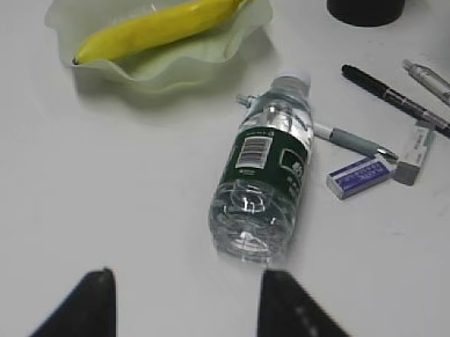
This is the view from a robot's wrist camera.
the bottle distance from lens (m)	0.380
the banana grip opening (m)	0.032
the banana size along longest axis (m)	0.170
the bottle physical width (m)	0.055
